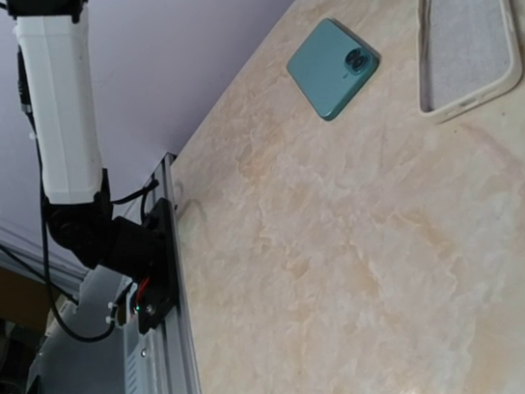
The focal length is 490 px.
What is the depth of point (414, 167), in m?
0.322
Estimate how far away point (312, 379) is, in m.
0.311
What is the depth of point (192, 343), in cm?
44.7
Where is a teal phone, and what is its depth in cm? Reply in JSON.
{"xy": [333, 64], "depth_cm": 45.3}
